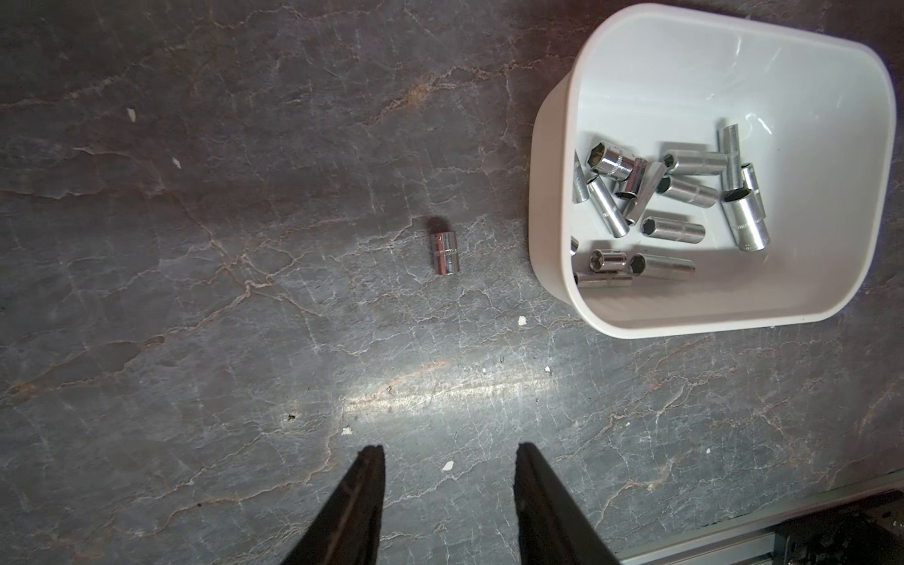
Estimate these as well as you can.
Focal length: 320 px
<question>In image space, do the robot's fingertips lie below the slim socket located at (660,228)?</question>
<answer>Yep.</answer>
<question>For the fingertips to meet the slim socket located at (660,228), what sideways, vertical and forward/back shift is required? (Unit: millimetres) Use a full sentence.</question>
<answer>I can touch the slim socket located at (660,228) with my fingertips by moving 162 mm to the right, 12 mm up and 171 mm forward.</answer>
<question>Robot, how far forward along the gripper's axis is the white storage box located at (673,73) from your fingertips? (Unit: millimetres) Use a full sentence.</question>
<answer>The along-axis distance from the fingertips to the white storage box works out to 188 mm.</answer>
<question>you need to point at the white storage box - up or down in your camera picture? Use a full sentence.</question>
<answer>To face the white storage box head-on, the arm should shift in its camera frame up.</answer>
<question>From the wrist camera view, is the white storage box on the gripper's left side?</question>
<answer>nope</answer>
